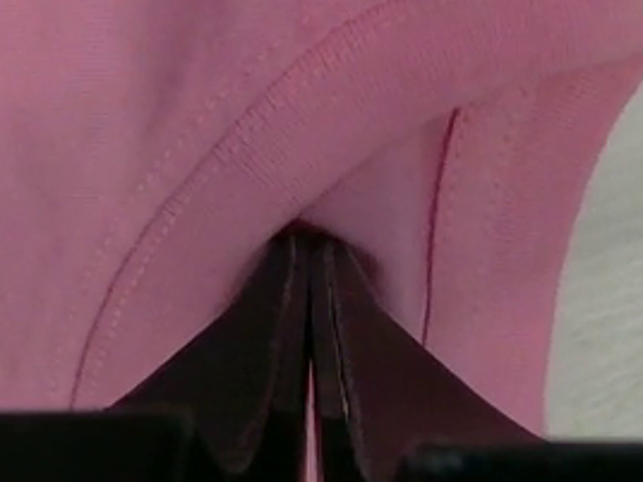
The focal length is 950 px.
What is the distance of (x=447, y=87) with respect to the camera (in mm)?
131

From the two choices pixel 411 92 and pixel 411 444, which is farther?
pixel 411 92

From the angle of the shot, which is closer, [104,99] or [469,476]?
[469,476]

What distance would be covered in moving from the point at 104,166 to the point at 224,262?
0.076 ft

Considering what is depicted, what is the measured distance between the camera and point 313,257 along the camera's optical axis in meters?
0.135

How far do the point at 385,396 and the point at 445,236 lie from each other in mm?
61

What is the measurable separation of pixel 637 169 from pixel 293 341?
7.4 cm

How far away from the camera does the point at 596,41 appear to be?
5.11 inches

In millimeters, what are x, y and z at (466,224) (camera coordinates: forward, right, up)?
(145, 22, 3)

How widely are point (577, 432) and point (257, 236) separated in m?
0.072

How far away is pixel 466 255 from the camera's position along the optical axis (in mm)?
147

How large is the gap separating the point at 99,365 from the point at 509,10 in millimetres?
84

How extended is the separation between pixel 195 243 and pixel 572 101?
60 mm

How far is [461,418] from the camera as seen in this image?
0.273 feet

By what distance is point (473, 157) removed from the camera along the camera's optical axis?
14.0cm

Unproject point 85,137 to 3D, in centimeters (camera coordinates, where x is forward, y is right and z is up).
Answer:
(13.9, -3.5, 1.5)

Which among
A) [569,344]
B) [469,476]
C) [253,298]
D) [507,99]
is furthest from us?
[569,344]

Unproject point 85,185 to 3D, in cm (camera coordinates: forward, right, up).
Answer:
(14.3, -3.6, 0.9)

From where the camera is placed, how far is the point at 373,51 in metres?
0.128

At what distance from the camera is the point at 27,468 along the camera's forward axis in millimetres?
34

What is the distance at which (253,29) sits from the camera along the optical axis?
0.428 feet

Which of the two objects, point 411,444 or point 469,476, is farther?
point 411,444

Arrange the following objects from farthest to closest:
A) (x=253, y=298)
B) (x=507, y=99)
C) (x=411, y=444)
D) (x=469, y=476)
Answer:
(x=507, y=99) > (x=253, y=298) > (x=411, y=444) > (x=469, y=476)
